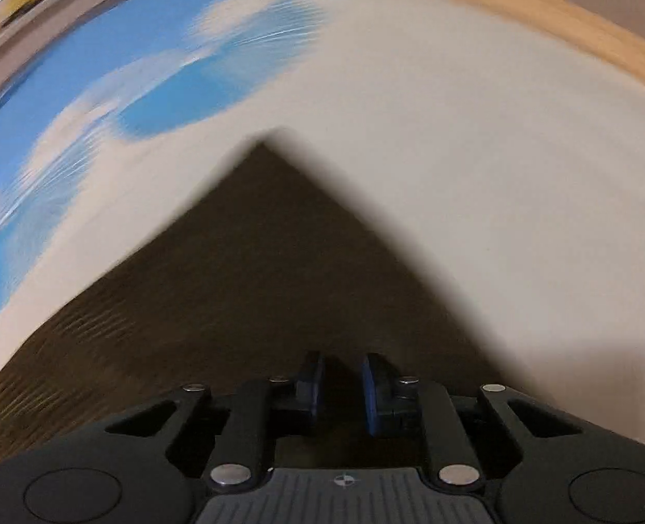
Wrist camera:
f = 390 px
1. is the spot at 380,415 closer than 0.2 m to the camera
Yes.
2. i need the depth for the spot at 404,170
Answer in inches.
I'd say 9 in.
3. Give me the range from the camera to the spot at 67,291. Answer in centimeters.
The depth is 28 cm.
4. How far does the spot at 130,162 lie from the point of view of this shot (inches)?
It's roughly 13 in from the lens.
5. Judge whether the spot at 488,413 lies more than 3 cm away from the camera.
Yes.
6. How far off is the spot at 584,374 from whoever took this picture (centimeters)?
15 cm, roughly.
